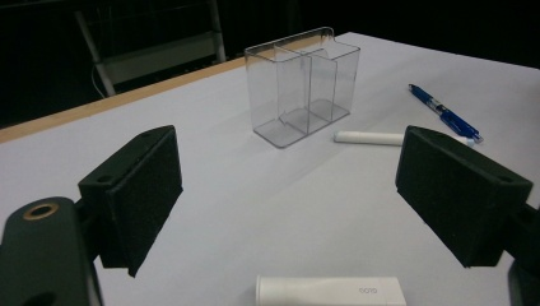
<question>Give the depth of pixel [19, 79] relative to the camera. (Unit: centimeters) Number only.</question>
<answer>142.5</answer>
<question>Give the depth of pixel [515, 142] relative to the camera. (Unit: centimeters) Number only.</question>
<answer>30.8</answer>
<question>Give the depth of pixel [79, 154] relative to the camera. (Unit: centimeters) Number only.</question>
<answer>33.3</answer>
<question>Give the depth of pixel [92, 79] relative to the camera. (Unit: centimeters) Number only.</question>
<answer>156.5</answer>
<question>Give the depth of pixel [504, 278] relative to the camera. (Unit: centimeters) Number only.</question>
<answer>18.9</answer>
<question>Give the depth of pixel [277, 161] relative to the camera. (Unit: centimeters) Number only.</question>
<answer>30.3</answer>
